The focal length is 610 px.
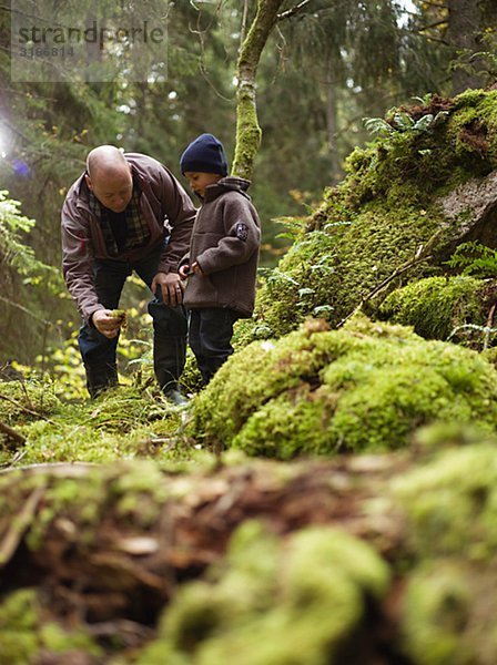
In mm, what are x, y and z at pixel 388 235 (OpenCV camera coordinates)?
(1342, -928, 5863)

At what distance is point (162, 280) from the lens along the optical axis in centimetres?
554

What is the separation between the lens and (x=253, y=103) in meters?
6.98

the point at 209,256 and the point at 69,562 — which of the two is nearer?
the point at 69,562

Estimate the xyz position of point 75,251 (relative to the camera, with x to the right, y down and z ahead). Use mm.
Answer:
(-1569, -742, 5578)

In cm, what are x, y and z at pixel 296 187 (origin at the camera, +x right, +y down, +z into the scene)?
(166, -498, 2108)

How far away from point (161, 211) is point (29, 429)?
8.07ft

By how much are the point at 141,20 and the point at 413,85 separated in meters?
5.16

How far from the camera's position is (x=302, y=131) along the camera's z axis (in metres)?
20.0

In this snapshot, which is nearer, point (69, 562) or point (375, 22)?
point (69, 562)

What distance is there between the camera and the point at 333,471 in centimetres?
124

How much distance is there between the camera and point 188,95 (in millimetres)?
17297

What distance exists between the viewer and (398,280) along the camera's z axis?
5.41 meters

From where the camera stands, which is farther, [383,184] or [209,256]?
[383,184]

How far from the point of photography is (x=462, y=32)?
1038 cm

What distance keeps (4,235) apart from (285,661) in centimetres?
839

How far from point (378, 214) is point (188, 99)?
42.5 ft

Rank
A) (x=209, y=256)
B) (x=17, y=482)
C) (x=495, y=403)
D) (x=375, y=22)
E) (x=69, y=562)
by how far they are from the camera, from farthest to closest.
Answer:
(x=375, y=22)
(x=209, y=256)
(x=495, y=403)
(x=17, y=482)
(x=69, y=562)

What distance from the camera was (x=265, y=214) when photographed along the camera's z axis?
738 inches

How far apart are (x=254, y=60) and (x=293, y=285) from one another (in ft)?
9.39

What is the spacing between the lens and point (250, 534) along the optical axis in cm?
108

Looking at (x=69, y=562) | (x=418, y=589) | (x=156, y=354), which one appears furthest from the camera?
(x=156, y=354)

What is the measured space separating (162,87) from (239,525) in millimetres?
16812
